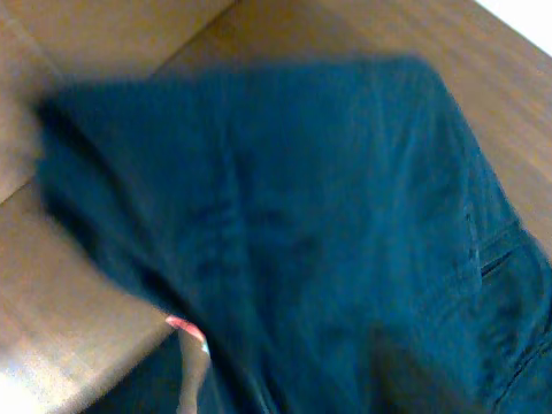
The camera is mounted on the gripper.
### What's the depth to the point at (493, 136)?
Close to 16.7 in.

### Which has the larger depth value, the point at (431, 31) or the point at (41, 248)?
The point at (431, 31).

### please estimate depth for the point at (204, 319)
Its depth is about 13.6 in.

### Compared to the point at (77, 190), how much farther from the lens is the point at (197, 70)?
I'd say 2.3 in.

